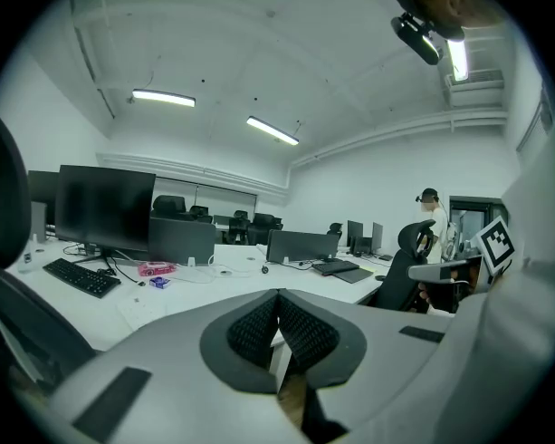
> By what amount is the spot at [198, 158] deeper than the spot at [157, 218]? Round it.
2.3 m
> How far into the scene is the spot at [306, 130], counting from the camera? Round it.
3.0 m
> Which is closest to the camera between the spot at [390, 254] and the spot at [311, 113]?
the spot at [390, 254]
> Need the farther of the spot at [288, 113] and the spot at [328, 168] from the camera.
the spot at [328, 168]
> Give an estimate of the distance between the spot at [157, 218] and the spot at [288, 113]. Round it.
3.2 m
